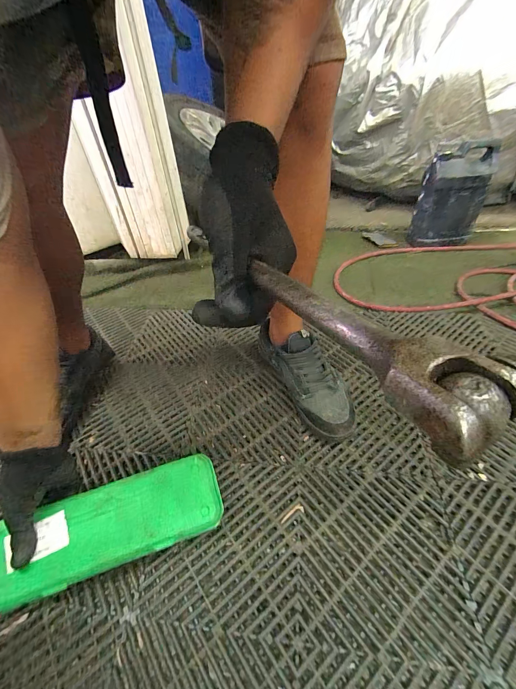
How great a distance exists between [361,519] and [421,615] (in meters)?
0.108

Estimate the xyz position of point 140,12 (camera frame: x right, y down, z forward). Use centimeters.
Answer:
(-26.4, -74.7, 66.8)

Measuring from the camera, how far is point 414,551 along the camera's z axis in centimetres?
38.7

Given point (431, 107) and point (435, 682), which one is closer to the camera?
point (435, 682)

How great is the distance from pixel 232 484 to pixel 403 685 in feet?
0.926

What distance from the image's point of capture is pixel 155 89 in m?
0.753

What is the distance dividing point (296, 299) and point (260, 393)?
1.490 ft

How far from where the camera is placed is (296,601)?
358 mm

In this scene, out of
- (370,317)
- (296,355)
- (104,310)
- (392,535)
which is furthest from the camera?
(104,310)

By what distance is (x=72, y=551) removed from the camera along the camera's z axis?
0.364m

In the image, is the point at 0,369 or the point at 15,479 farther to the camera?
the point at 15,479

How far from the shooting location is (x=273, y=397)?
583 millimetres

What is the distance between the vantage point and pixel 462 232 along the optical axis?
952mm

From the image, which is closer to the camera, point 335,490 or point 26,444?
point 26,444

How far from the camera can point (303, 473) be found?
47.0cm

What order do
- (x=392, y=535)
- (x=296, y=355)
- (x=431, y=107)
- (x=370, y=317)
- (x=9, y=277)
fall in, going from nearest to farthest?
(x=9, y=277) < (x=392, y=535) < (x=296, y=355) < (x=370, y=317) < (x=431, y=107)

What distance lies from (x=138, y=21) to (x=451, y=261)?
1.110 meters

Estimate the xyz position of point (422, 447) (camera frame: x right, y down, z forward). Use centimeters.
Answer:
(27.2, 17.0, 49.2)

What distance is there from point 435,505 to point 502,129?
3.837 ft

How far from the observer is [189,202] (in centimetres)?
94.6

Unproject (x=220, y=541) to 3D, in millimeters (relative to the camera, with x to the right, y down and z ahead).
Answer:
(-52, 273, 413)

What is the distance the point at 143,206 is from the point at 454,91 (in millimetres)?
1004

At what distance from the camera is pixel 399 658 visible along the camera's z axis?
0.319 meters
